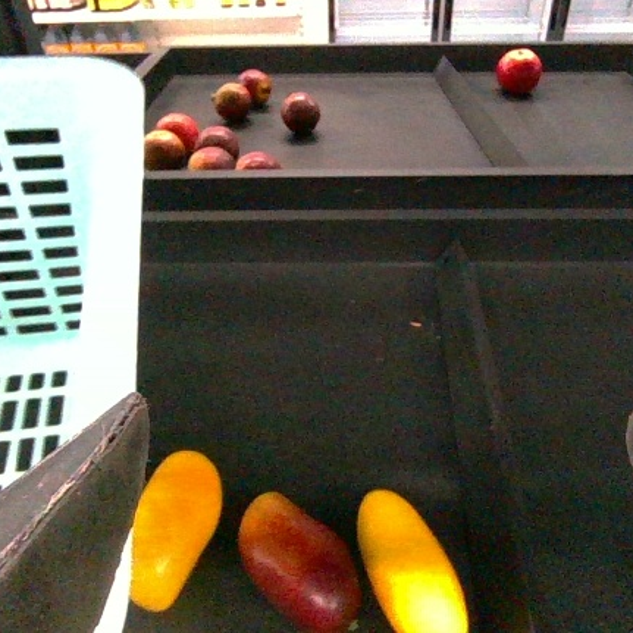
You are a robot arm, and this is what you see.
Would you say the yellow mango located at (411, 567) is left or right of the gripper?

Right

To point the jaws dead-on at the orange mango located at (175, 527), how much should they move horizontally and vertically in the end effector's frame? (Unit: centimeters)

Left 13.1 centimetres; down 30.1 centimetres

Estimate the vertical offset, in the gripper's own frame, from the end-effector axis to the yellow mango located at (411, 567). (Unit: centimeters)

Down 31.6 centimetres

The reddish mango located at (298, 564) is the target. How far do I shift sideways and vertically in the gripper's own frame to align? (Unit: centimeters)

Left 3.9 centimetres; down 31.5 centimetres

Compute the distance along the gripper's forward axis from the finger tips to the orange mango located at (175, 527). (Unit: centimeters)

20.7 centimetres

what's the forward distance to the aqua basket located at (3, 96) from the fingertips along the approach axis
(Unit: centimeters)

21.3 centimetres

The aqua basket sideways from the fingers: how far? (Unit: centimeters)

Left 17.2 centimetres

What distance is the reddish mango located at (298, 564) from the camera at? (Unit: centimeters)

42.1 centimetres

